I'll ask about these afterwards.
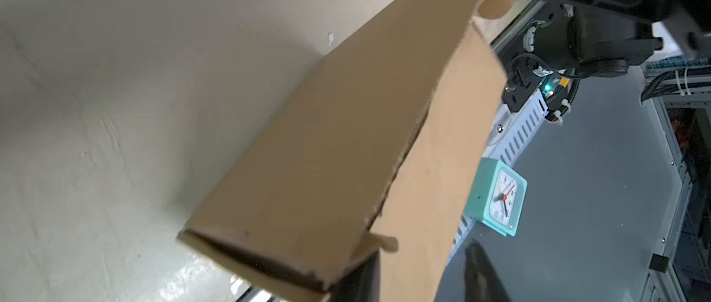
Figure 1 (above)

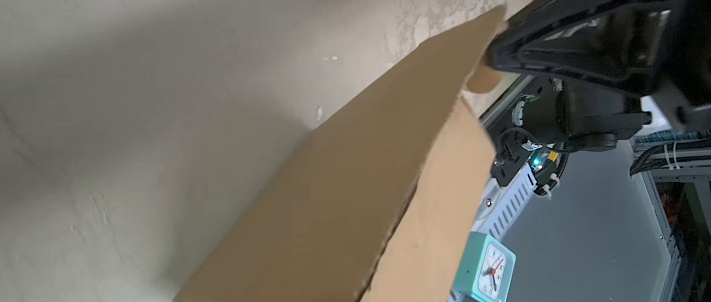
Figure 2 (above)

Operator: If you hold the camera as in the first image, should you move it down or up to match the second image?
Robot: up
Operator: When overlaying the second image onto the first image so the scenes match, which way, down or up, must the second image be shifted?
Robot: up
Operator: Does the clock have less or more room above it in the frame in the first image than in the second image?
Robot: less
